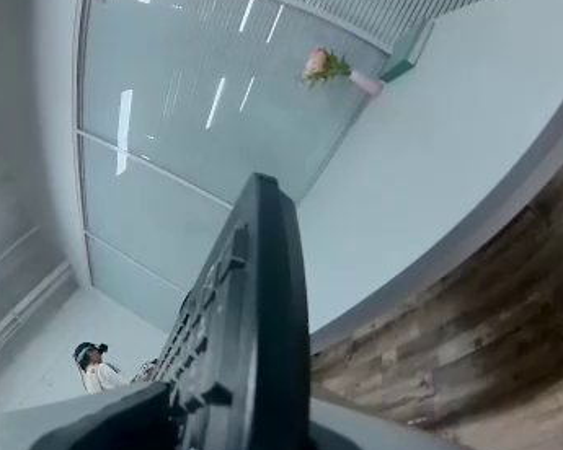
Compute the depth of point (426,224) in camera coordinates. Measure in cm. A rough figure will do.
33 centimetres
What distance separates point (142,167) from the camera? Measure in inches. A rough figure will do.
60 inches
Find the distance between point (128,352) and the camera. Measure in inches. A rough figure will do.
92 inches
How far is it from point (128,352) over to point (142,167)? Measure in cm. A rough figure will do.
232 centimetres
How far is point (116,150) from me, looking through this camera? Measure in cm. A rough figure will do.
148 centimetres
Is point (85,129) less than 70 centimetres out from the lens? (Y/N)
N
